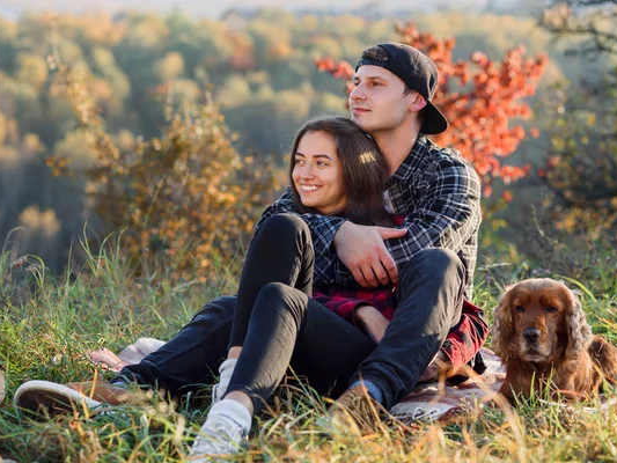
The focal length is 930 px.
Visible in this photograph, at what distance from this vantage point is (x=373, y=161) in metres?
4.06

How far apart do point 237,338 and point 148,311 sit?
2144mm

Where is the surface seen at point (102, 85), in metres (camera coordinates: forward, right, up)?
(26.52, -5.84, 4.15)

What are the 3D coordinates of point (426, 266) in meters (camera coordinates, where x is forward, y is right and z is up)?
(3.44, 0.44, -0.13)

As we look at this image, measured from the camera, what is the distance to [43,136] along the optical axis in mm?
24445

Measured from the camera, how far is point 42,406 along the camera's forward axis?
317 cm

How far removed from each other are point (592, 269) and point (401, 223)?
2430 millimetres

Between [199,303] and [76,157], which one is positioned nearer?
[199,303]

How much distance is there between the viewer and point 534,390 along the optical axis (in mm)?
3570

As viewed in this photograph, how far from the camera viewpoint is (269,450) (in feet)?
8.68

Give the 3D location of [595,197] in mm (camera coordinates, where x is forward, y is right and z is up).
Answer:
(10198, 3154, 375)

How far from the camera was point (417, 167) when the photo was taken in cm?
413

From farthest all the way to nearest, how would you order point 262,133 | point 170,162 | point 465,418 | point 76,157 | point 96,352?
point 262,133, point 76,157, point 170,162, point 96,352, point 465,418

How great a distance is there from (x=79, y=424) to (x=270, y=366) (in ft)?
2.04

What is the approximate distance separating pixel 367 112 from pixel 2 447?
2.06 m

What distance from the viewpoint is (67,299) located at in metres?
5.17

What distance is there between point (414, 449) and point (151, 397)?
88 cm

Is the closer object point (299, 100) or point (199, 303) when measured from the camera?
point (199, 303)

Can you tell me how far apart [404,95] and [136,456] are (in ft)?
6.86

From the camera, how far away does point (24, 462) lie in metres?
2.99

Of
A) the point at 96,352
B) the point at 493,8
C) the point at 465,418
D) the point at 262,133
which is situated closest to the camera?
the point at 465,418

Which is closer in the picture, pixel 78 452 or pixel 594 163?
pixel 78 452

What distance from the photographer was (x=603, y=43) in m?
9.68
